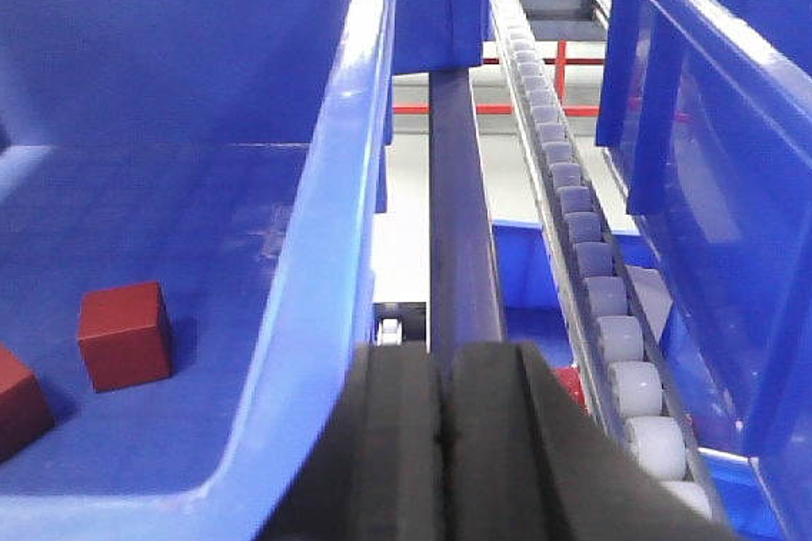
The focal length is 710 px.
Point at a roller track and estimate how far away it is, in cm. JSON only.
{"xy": [592, 266], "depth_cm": 45.9}
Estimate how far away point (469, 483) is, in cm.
7.9
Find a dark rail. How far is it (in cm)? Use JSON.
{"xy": [459, 223], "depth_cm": 44.6}
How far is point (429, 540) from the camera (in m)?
0.068
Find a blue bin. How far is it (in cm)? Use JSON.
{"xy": [320, 238], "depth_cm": 16.3}
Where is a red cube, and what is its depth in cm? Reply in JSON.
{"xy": [125, 334], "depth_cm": 32.9}
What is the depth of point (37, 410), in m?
0.309
